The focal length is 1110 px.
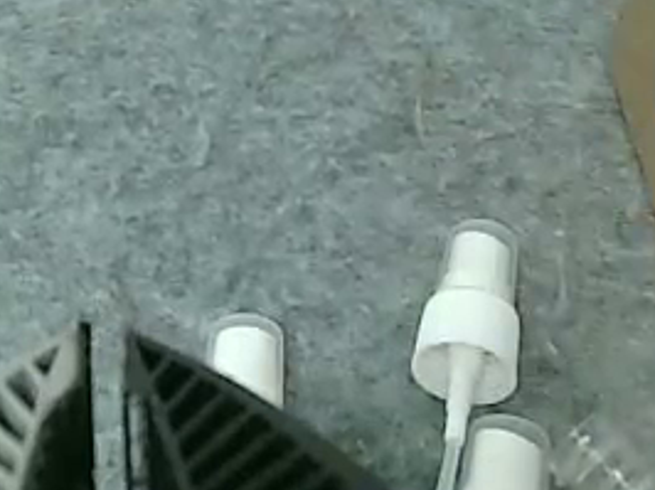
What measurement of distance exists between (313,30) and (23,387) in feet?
0.62

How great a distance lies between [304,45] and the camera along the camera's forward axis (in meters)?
0.29

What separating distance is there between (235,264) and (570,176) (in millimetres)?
83

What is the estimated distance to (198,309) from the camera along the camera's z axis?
0.24 meters

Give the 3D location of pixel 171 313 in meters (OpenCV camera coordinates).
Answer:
(-0.034, 0.015, 0.241)

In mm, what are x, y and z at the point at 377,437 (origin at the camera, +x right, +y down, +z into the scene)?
(10, 39, 230)

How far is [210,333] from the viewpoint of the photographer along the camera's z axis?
239 millimetres

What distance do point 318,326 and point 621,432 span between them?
0.07 meters

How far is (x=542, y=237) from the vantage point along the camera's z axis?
259mm

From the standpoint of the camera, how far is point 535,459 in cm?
21.8

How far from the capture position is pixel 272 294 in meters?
0.25

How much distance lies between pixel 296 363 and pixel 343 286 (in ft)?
0.07

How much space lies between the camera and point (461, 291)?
0.758 feet

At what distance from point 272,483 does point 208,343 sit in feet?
0.44

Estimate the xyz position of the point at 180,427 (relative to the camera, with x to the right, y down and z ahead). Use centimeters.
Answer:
(-1.5, 1.9, 11.5)

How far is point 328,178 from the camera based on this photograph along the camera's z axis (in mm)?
264

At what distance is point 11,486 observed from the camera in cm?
10.0

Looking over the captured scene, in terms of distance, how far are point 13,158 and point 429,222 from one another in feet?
0.33
